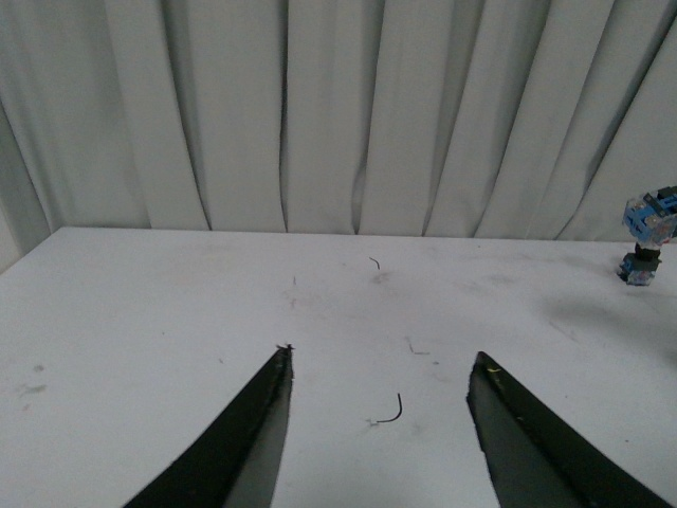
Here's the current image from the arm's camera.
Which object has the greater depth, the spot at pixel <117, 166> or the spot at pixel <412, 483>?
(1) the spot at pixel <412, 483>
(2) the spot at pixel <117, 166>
(2) the spot at pixel <117, 166>
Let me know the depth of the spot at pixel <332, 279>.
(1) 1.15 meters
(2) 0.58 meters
(2) 0.58 meters
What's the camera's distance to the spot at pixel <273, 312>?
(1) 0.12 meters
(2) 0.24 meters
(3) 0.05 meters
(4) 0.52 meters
(4) 0.52 meters
